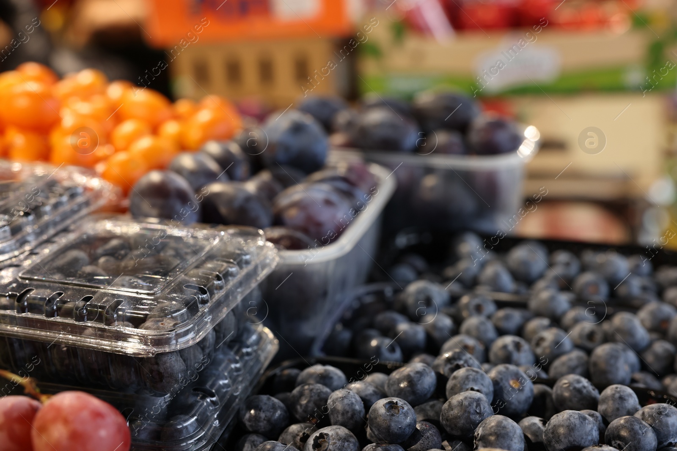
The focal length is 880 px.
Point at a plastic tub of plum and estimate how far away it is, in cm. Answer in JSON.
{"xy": [441, 159], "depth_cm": 60.9}
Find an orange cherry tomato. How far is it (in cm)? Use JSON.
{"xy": [206, 128], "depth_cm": 59.8}
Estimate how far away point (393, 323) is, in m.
0.49
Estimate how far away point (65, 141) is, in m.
0.56
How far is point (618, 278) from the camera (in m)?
0.54
